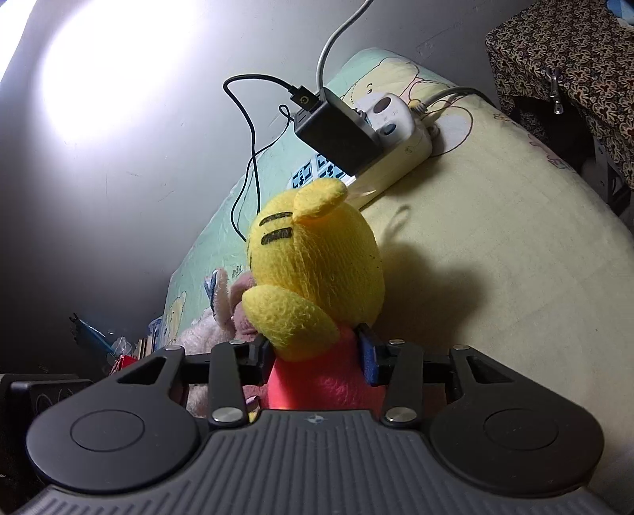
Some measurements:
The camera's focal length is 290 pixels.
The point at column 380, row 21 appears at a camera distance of 413 millimetres.
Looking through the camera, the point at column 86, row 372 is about 1145 millimetres away.
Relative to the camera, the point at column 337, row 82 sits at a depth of 433 millimetres.
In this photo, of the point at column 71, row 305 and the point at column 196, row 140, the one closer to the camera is the point at column 196, row 140.
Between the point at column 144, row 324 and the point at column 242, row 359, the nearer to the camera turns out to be the point at column 242, row 359.
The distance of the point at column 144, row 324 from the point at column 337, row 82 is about 970 millimetres.
